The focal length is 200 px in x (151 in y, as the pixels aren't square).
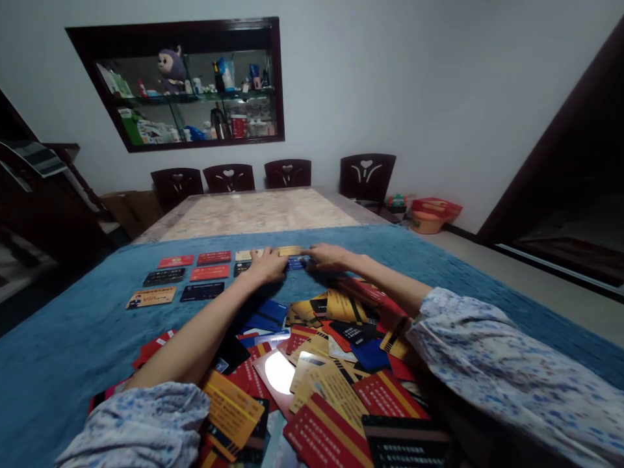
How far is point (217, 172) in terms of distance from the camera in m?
1.61

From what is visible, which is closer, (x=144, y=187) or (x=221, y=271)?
(x=221, y=271)

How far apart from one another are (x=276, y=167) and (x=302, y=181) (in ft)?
0.90

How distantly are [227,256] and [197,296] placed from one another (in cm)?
15.5

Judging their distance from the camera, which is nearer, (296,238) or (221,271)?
(221,271)

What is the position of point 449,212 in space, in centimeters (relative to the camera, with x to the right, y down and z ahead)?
(123.5, -26.8, 221.1)

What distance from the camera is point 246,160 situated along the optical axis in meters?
1.69

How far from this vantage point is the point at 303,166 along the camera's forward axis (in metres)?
1.81

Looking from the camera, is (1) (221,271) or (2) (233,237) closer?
(1) (221,271)

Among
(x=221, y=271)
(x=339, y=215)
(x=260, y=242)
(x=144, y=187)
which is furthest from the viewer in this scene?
(x=144, y=187)

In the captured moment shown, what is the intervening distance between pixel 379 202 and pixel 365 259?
1703 millimetres

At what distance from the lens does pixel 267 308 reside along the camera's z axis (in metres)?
0.36

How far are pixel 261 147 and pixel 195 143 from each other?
0.56 m

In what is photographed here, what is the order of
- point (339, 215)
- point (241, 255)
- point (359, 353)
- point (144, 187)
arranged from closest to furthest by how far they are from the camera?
point (359, 353), point (241, 255), point (339, 215), point (144, 187)

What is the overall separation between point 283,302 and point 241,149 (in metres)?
1.83

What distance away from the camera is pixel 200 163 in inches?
64.40

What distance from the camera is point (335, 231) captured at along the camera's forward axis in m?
0.70

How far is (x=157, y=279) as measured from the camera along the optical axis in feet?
1.35

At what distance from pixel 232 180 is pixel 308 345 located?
1.73m

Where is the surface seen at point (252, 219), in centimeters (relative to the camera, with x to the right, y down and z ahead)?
(-23.9, -7.7, 80.3)

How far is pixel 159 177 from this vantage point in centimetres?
159.2

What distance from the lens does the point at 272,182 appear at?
175.6 centimetres

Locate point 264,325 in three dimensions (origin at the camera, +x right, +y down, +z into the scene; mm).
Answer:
(-77, 199, 325)
